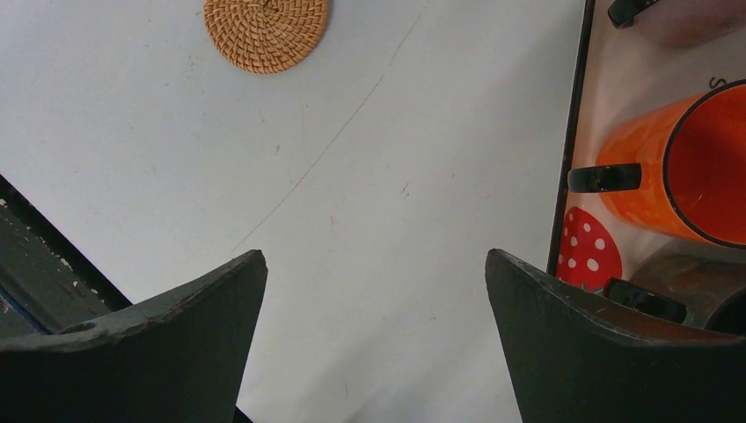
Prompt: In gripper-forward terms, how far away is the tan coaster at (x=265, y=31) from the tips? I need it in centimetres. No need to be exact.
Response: 21 cm.

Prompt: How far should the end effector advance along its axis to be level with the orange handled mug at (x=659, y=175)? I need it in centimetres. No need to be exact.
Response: 6 cm.

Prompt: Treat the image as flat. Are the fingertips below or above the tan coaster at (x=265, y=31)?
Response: Below.

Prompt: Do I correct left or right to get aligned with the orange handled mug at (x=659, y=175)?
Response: Right.

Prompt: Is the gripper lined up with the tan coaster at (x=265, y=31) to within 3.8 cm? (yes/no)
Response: No.

